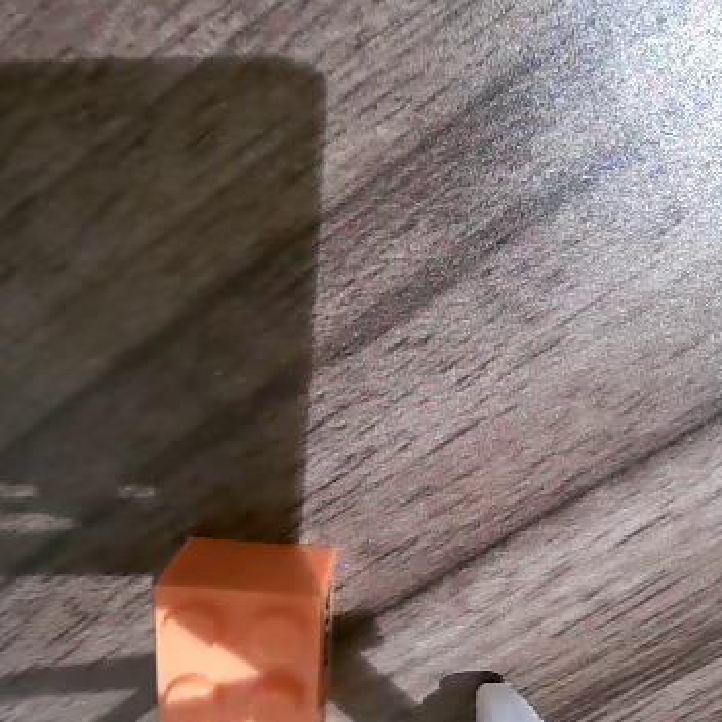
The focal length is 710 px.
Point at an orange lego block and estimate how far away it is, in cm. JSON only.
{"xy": [245, 608], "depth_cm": 7.1}
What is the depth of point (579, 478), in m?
0.075
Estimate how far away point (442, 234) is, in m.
0.068
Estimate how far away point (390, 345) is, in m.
0.072
